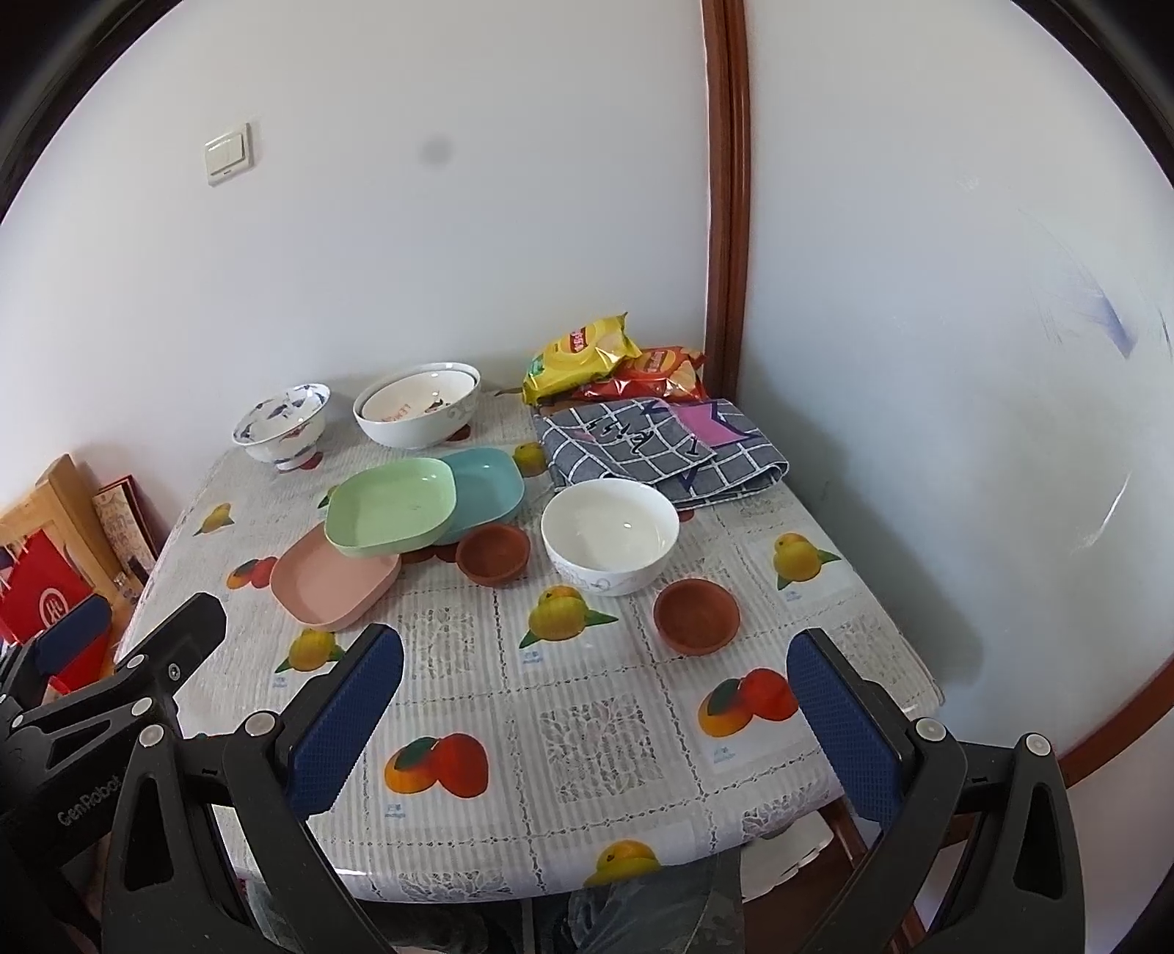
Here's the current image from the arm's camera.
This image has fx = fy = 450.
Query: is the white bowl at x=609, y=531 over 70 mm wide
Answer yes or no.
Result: yes
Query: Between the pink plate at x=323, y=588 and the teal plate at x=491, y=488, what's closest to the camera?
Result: the pink plate
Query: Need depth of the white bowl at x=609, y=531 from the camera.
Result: 442 mm
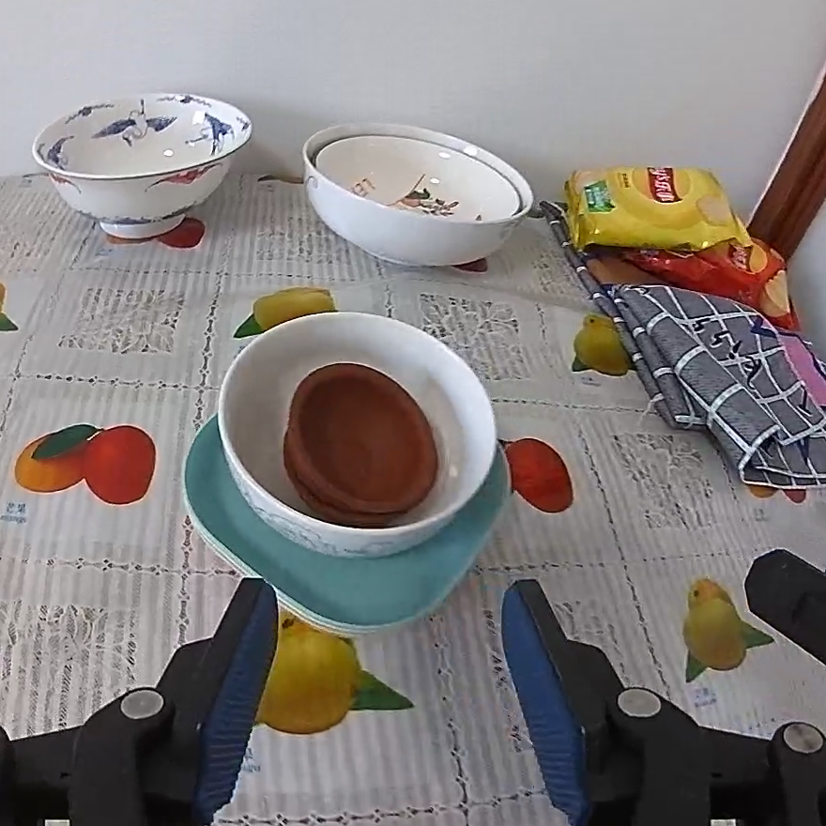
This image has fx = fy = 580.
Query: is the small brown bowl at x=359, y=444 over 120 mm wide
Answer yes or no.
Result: no
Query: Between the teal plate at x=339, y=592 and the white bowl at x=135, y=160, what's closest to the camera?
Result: the teal plate
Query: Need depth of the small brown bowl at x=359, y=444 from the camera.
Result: 255 mm
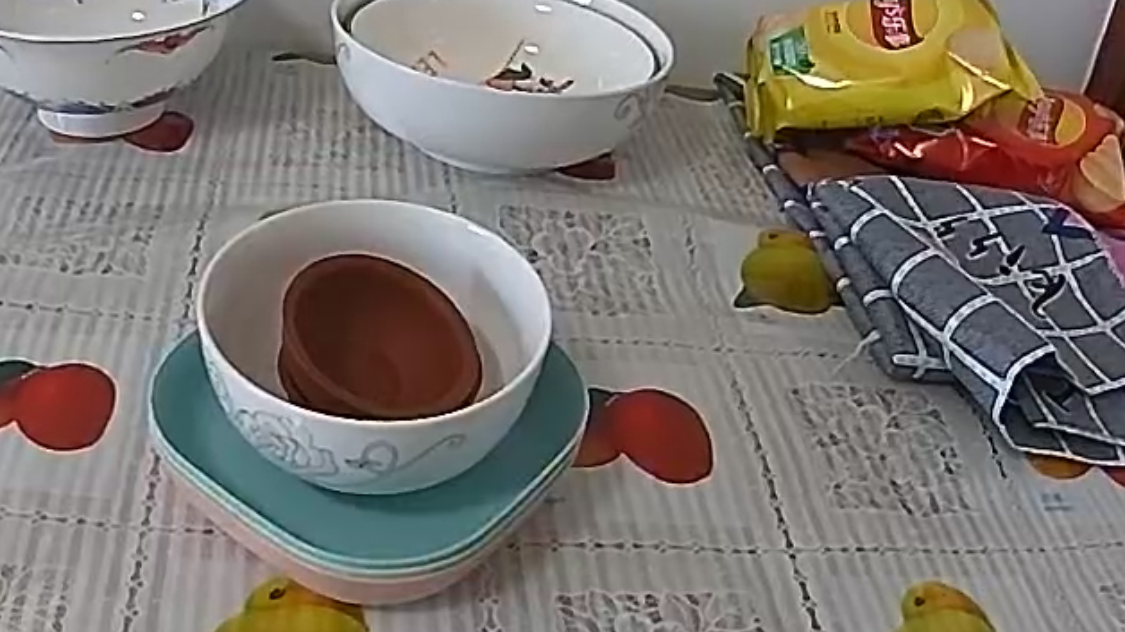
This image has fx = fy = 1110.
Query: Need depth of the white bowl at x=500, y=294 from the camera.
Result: 406 mm
